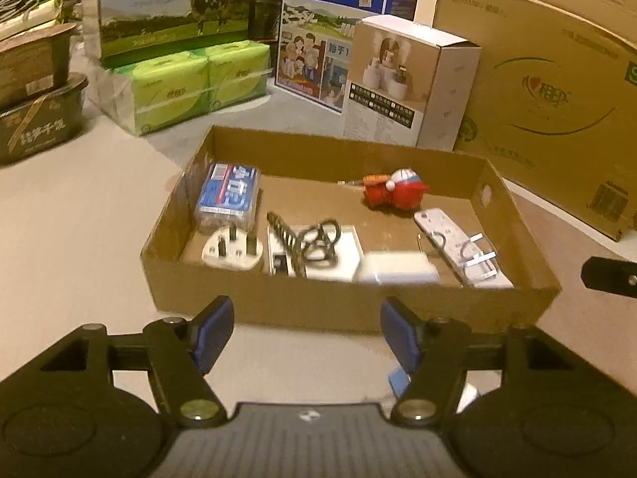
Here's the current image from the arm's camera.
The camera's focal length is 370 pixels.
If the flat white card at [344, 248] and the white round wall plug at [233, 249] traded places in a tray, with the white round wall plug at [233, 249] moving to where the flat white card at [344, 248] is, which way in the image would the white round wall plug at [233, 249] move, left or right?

Right

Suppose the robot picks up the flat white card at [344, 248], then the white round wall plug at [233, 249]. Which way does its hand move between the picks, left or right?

Left

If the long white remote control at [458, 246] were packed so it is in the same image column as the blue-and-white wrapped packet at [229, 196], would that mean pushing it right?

No

